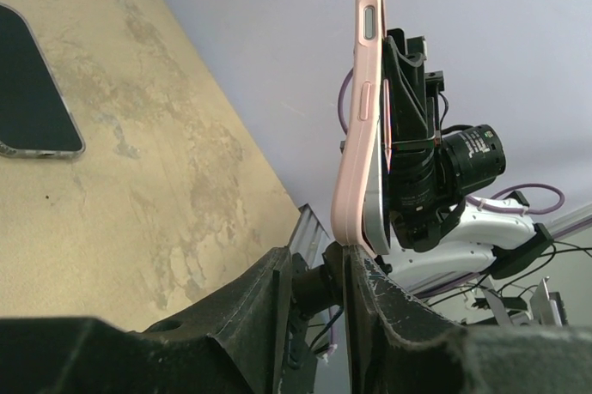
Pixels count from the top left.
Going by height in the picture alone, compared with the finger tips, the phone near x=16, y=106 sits higher.
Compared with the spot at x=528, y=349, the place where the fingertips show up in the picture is higher.
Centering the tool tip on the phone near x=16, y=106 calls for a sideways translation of 0.247 metres left.
